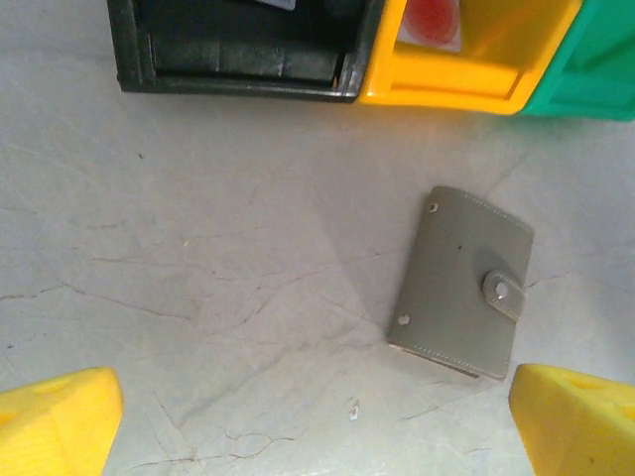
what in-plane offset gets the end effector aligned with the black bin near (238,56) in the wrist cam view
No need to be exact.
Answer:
0.04 m left and 0.07 m up in the gripper frame.
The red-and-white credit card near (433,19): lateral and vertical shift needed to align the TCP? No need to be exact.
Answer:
Needs 0.09 m right and 0.09 m up to point at the red-and-white credit card near (433,19).
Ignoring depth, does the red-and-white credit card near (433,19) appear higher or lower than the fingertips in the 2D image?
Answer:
In the 2D image, the red-and-white credit card near (433,19) appears higher than the fingertips.
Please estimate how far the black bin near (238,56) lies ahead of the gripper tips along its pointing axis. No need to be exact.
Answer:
Looks like 0.14 m.
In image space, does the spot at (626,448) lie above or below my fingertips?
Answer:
In the image, the spot at (626,448) is below the fingertips.
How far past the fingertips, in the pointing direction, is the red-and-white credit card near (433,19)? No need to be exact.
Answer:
The red-and-white credit card near (433,19) is 0.24 m ahead.
